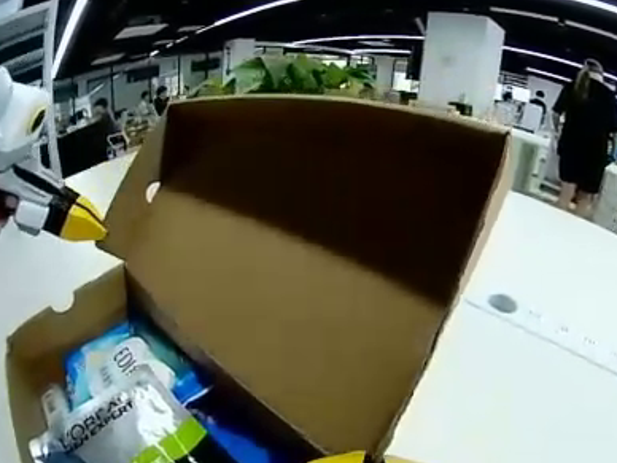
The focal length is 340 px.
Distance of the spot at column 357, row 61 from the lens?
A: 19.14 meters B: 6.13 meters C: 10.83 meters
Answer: B
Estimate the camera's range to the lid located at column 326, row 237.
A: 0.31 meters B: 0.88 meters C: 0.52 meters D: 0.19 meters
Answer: D
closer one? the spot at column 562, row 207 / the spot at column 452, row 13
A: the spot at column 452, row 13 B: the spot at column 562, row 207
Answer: B
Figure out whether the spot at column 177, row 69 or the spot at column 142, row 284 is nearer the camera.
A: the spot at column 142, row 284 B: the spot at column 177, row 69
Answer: A
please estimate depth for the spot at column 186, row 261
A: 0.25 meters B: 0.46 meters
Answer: A
